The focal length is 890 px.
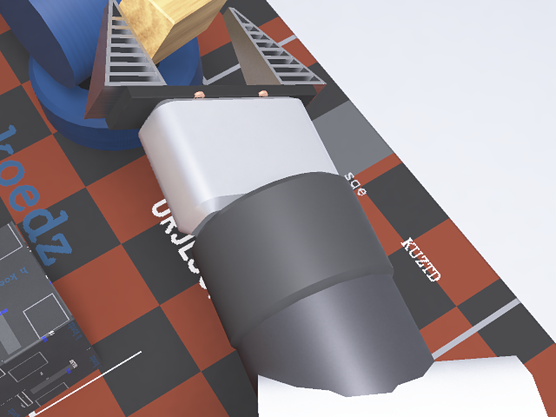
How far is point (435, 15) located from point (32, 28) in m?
1.027

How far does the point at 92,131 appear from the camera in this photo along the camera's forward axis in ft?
1.883

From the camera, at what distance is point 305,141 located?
379 mm

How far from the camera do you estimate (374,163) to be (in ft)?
1.925

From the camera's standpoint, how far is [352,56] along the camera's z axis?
140.1 cm

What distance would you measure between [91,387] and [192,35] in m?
0.223

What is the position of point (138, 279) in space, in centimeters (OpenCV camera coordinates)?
(-8.7, 4.4, 55.2)

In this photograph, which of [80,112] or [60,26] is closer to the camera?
[60,26]

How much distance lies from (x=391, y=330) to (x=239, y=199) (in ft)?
0.243

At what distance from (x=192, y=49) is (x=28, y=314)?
22.0 centimetres

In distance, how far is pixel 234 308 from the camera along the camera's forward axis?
0.329 meters

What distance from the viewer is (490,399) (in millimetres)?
299

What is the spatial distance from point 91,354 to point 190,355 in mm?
59

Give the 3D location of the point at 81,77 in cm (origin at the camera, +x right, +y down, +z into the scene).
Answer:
(-11.5, -7.6, 51.9)

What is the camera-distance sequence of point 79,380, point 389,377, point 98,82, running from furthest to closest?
point 79,380 > point 98,82 > point 389,377

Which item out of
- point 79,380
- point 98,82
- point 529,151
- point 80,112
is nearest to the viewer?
point 98,82

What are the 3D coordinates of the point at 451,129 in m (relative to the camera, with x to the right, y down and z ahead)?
(0.260, -0.118, 1.330)

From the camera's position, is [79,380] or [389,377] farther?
[79,380]

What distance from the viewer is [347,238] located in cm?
32.8

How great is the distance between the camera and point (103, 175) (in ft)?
1.929

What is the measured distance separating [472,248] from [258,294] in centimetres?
26.7

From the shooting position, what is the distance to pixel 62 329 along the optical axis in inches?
18.11

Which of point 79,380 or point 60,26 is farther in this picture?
point 79,380
